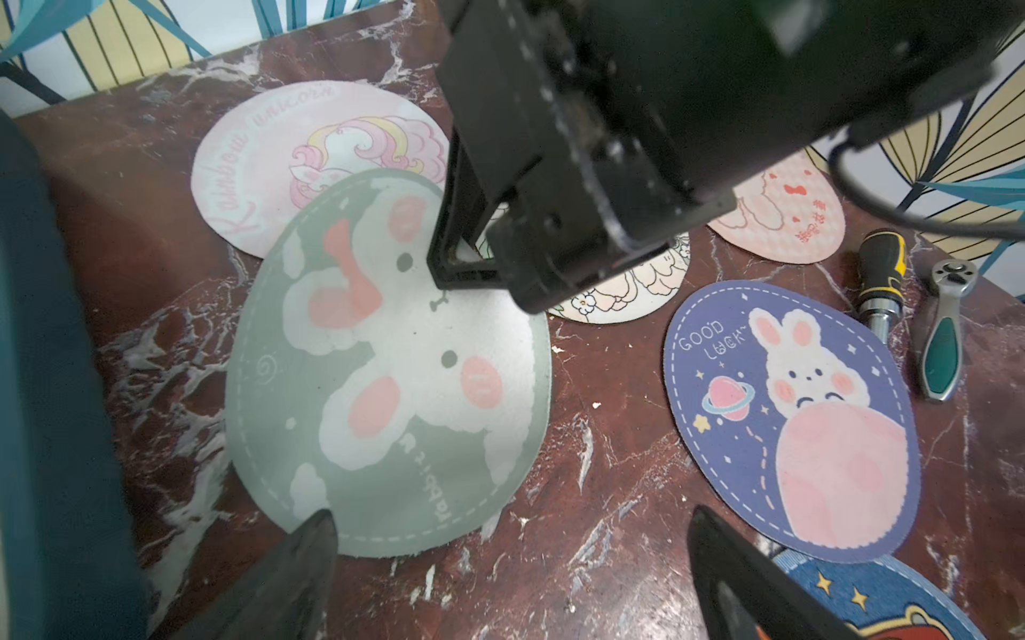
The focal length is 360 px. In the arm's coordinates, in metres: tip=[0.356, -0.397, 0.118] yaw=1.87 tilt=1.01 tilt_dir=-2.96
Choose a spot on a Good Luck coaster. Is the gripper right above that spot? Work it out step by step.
Good Luck coaster: pixel (785, 385)
Spot straight below the gripper: (487, 527)
Gap right in the image ~ 0.210 m
Gap up in the image ~ 0.082 m
Image right, in the arm's axes = (cos(yaw), sin(yaw)) = (cos(1.87), sin(1.87)) = (-0.295, 0.956)
Image up, in the arm's axes = (-sin(yaw), cos(yaw)) = (-0.956, -0.295)
Move = gap right * image right + gap up * image up = 0.210 * (-0.295, 0.956) + 0.082 * (-0.956, -0.295) = (-0.140, 0.177) m
Target = tip + move = (0.356, -0.397) + (-0.140, 0.177) = (0.216, -0.220) m
Length of the move = sqrt((-0.140)**2 + 0.177**2) = 0.226 m
Lined up (within 0.02 m)? 0.226 >= 0.02, so no
